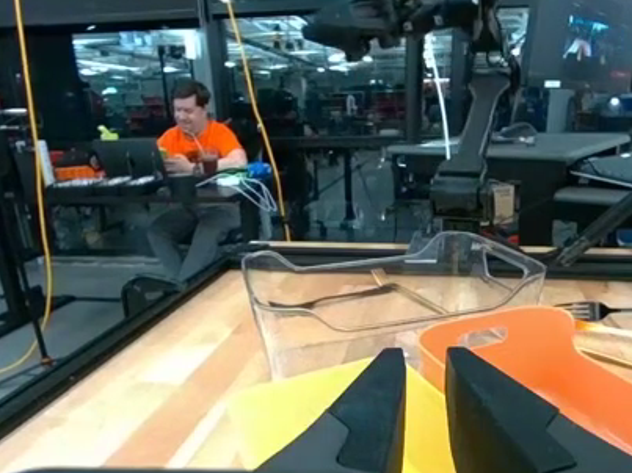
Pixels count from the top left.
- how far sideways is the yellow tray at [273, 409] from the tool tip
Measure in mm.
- Relative to the jaws, the side-to-side position of the yellow tray at [273, 409] is 82 mm left.
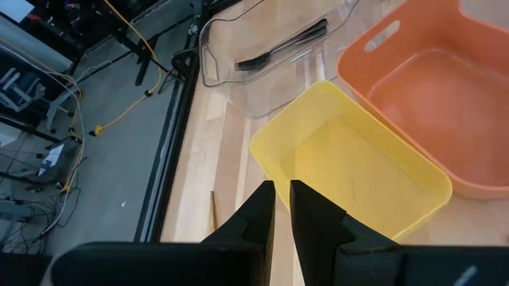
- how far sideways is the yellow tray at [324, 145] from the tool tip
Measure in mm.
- Relative to the jaws, the side-to-side position of the yellow tray at [324, 145] is 79 mm right.
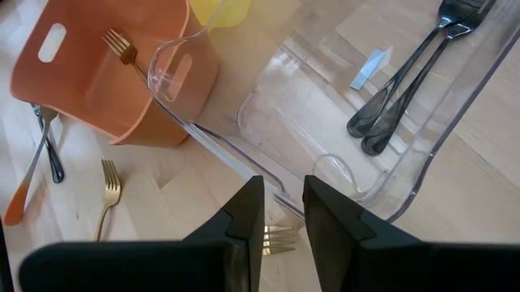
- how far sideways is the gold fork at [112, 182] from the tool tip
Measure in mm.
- Relative to the jaws, the side-to-side position of the gold fork at [112, 182] is 175 mm left.
